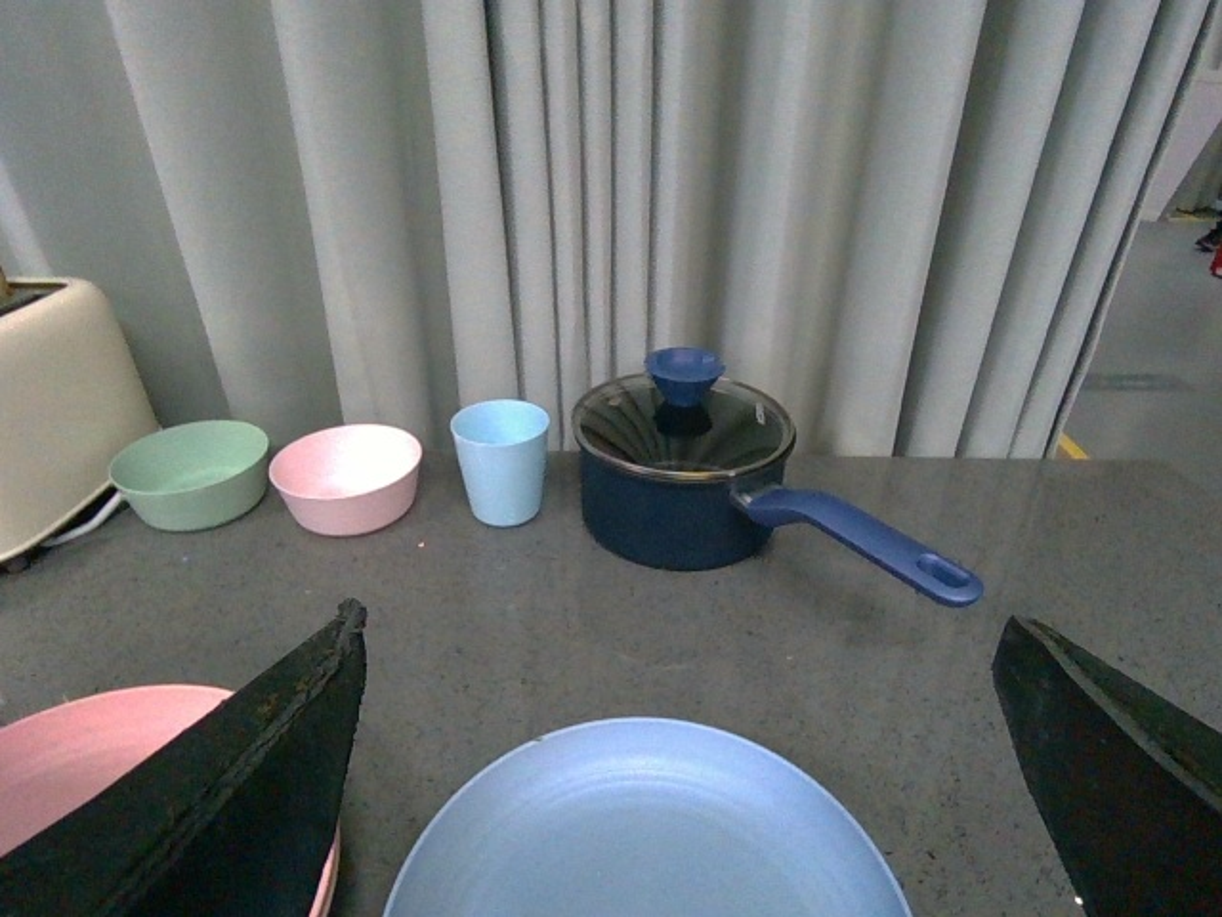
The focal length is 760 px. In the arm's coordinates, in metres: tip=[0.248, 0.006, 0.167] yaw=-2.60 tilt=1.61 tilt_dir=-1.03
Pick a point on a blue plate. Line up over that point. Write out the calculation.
Blue plate: pixel (650, 828)
Going straight down, the gripper lands: below the picture
Gap right in the picture ≈ 0.003 m
Gap up in the picture ≈ 0.168 m
Picture right, in the arm's axes = (cos(yaw), sin(yaw)) = (cos(-2.60), sin(-2.60)) = (-0.857, -0.516)
Picture up, in the arm's axes = (-sin(yaw), cos(yaw)) = (0.516, -0.857)
Move = gap right * picture right + gap up * picture up = 0.003 * (-0.857, -0.516) + 0.168 * (0.516, -0.857) = (0.084, -0.146) m
New position = tip + move = (0.248, 0.006) + (0.084, -0.146) = (0.332, -0.140) m
Length of the move = sqrt(0.084^2 + (-0.146)^2) = 0.168 m
Lined up before the move (within 0.02 m)? 0.168 >= 0.02, so no
